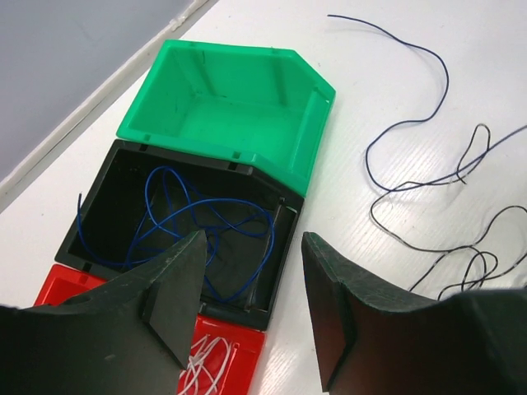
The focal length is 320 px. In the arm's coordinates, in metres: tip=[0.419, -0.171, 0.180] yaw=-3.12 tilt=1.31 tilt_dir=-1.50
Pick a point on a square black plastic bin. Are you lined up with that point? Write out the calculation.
Square black plastic bin: pixel (114, 206)
Where the gripper would land, going straight down: (298, 289)
Offset right in the image ≈ -0.162 m
Offset up in the image ≈ 0.075 m
Image right, in the arm's axes = (cos(yaw), sin(yaw)) = (cos(-3.12), sin(-3.12)) = (-1.000, -0.022)
Image up, in the arm's axes = (-sin(yaw), cos(yaw)) = (0.022, -1.000)
Move = offset right × image right + offset up × image up = -0.162 × (-1.000, -0.022) + 0.075 × (0.022, -1.000) = (0.164, -0.071) m
New position = tip + move = (0.419, -0.171) + (0.164, -0.071) = (0.583, -0.242) m
Length of the move = √(0.164² + (-0.071)²) = 0.179 m
Lined up (within 0.02 m)? 0.179 ≥ 0.02, so no
